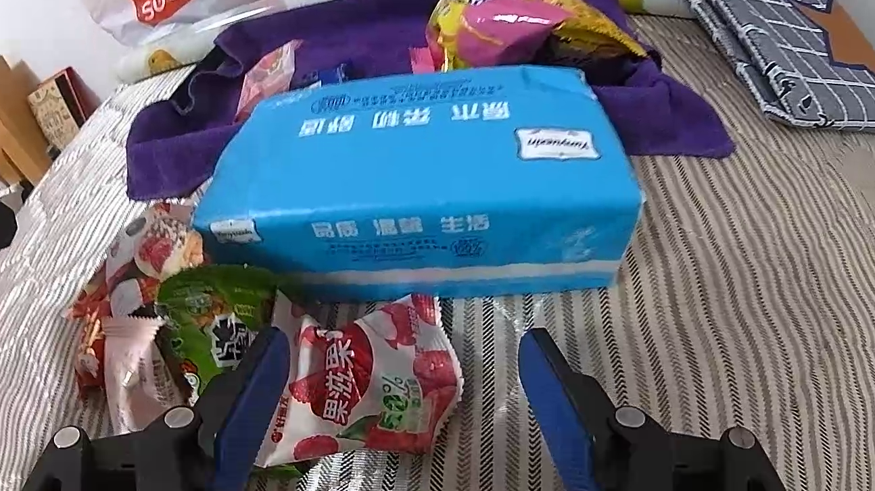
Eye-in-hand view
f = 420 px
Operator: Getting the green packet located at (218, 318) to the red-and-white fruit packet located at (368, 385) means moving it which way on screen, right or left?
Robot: right
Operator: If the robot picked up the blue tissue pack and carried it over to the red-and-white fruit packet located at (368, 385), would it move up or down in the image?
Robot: down
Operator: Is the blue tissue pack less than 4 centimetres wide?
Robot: Nope
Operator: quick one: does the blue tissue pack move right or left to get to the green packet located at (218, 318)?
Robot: left
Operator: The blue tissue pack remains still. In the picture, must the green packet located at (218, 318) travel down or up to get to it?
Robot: up
